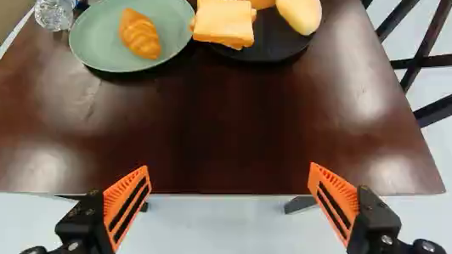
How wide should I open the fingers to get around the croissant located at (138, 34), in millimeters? 90 millimeters
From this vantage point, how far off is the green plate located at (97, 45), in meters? 0.411 meters
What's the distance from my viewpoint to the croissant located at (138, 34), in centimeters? 37.5 centimeters
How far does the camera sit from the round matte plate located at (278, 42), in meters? 0.409 meters
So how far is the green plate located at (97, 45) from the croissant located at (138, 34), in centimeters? 10.6 centimeters
